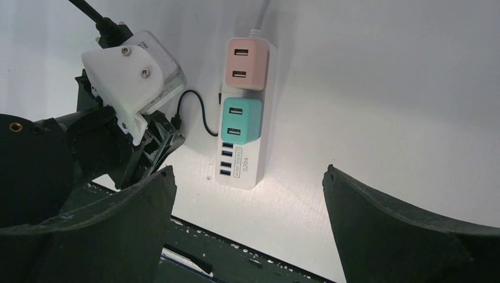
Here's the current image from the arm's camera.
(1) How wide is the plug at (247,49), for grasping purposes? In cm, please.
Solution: Roughly 3.5 cm.
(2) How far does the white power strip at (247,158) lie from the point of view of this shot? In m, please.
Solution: Roughly 0.271 m.
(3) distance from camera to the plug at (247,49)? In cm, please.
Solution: Roughly 20.9 cm.
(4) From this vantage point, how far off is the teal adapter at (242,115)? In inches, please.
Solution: Roughly 8.6 in.
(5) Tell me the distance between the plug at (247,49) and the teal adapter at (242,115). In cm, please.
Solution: Roughly 5.4 cm.
